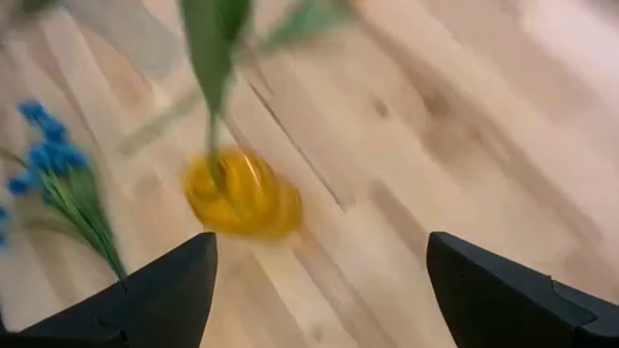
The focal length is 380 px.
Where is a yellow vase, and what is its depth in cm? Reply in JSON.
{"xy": [252, 208], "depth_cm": 26.0}
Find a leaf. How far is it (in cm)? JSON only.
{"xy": [319, 9], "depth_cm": 38.6}
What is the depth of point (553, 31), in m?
0.322
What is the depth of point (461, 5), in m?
0.349
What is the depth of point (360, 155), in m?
0.342
